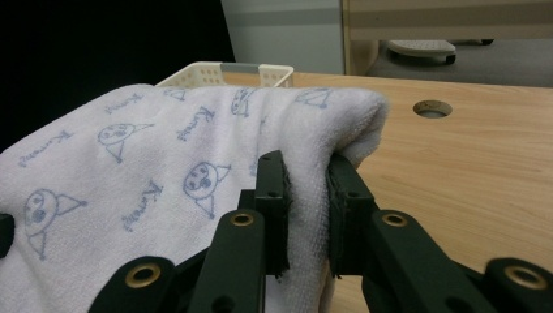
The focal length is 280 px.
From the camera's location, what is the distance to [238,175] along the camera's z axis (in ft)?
0.37

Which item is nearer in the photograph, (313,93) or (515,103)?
(313,93)

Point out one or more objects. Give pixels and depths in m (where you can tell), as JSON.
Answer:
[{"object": "towel", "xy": [129, 170], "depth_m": 0.126}, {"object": "basket", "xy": [224, 71]}]

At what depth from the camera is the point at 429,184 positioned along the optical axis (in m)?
0.30

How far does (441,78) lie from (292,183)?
1775 mm

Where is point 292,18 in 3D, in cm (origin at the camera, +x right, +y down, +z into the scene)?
(8.6, -69.7, 143.5)

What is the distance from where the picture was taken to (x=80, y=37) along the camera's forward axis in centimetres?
101.1

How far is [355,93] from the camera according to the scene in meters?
0.10

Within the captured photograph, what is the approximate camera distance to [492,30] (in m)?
1.14

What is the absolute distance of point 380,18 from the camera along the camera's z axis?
1288 mm

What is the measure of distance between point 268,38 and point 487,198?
4.853ft

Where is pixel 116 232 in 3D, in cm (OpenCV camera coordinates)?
(-6.0, 2.9, 10.5)

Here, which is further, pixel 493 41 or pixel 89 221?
pixel 493 41

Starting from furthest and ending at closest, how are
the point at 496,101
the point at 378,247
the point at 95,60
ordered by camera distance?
1. the point at 95,60
2. the point at 496,101
3. the point at 378,247

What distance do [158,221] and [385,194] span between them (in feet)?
0.82

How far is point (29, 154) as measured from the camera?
0.458 feet

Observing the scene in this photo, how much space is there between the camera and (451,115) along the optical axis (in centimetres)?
38.0

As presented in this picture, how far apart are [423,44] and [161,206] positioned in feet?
6.35
